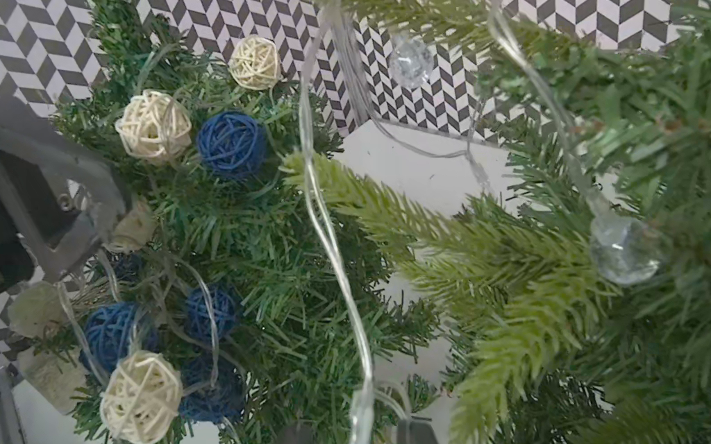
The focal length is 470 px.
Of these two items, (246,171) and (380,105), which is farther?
(380,105)

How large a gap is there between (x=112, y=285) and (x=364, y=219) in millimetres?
116

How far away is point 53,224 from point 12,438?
48.0cm

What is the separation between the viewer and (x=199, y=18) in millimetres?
700

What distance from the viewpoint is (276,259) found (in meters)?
0.231

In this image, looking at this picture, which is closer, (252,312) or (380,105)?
(252,312)

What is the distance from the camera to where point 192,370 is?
221 mm

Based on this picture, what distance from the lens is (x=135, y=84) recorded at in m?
0.211

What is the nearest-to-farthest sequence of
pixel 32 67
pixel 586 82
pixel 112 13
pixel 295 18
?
pixel 586 82
pixel 112 13
pixel 32 67
pixel 295 18

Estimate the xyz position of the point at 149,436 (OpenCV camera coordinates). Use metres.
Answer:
(-0.075, 0.071, 0.167)

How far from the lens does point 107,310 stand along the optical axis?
18.7 cm

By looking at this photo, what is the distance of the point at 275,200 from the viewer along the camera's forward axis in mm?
225

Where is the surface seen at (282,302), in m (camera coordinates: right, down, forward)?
(-0.037, 0.037, 0.233)

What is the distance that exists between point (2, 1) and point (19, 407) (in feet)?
1.515

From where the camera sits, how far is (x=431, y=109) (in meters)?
0.804

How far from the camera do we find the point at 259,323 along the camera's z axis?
9.53 inches

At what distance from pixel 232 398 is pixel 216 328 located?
0.131 ft
